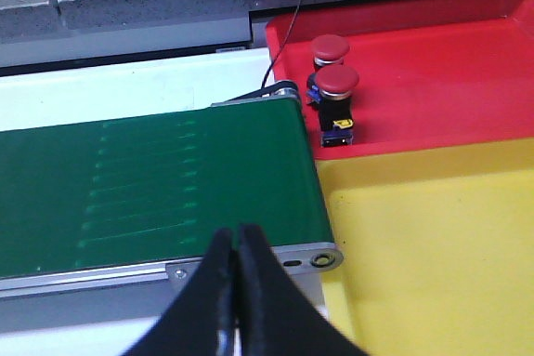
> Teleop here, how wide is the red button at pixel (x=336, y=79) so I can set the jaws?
1.5 inches
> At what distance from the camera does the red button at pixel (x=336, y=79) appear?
15.7 inches
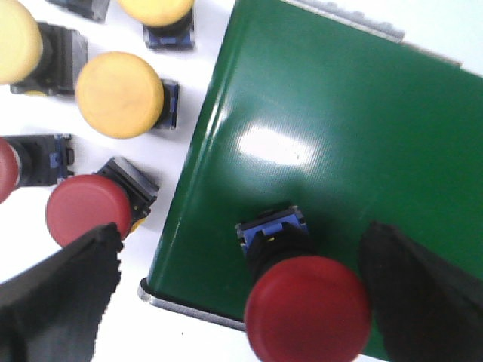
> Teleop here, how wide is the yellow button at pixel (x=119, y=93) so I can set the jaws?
1.5 inches
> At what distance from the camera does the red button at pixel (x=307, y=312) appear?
4.2 inches
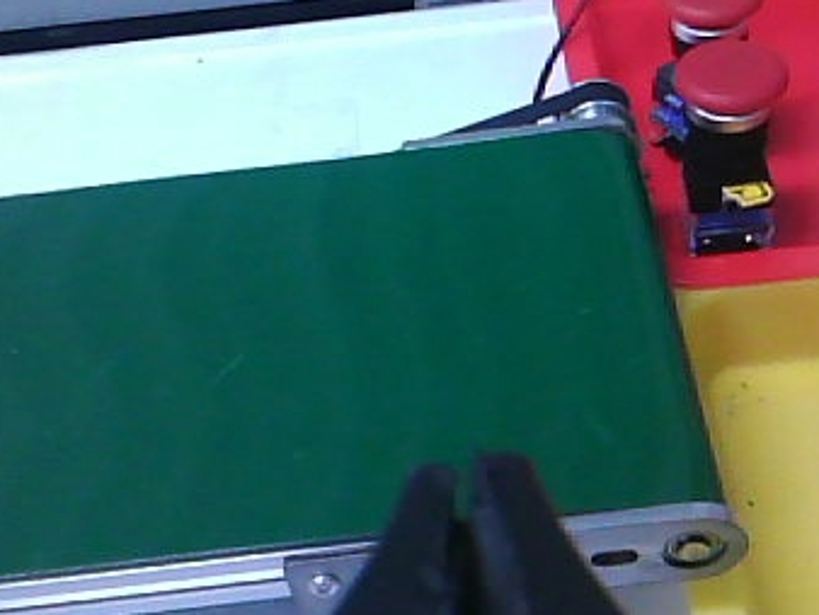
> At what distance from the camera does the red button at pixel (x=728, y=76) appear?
15.8 inches
